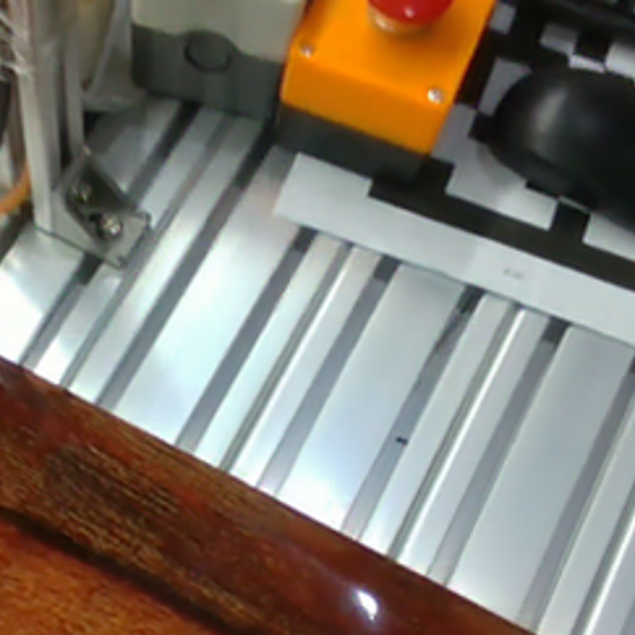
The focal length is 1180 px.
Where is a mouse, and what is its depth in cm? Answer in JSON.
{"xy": [599, 145], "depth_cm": 53.0}
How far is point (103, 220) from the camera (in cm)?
53.2
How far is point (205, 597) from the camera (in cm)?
48.3
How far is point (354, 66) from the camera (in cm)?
50.2
